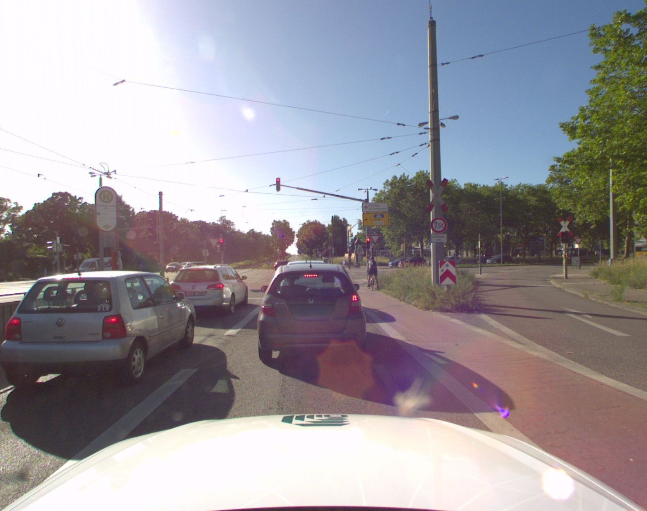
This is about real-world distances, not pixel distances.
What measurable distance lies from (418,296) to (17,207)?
7469 centimetres

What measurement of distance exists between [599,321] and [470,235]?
71820 mm

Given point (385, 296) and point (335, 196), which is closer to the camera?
point (385, 296)

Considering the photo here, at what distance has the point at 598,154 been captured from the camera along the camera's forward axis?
20160 mm

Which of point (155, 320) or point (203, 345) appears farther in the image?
point (203, 345)

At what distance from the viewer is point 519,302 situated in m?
14.4

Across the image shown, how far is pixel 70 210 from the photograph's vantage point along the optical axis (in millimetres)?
64645

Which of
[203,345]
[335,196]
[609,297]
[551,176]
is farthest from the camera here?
[551,176]

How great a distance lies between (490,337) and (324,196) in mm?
18509

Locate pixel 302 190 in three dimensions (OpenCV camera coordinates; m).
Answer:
(-1.50, -4.45, 28.08)

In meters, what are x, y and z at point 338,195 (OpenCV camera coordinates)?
(1.01, -4.23, 29.39)

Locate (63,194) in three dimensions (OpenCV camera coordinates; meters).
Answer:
(-42.12, -9.81, 64.19)

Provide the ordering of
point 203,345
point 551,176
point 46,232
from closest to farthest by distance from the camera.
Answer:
point 203,345, point 551,176, point 46,232

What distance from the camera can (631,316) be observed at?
11024 millimetres

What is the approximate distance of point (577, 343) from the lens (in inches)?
295

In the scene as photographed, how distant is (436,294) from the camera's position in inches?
518

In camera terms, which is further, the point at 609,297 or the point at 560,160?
the point at 560,160

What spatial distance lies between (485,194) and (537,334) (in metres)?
78.5

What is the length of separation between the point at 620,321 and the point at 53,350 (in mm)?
11639

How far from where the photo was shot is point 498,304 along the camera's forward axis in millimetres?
13823

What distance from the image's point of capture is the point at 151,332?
17.7 feet

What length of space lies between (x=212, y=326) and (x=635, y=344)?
860 centimetres

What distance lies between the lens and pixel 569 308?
12.8 meters
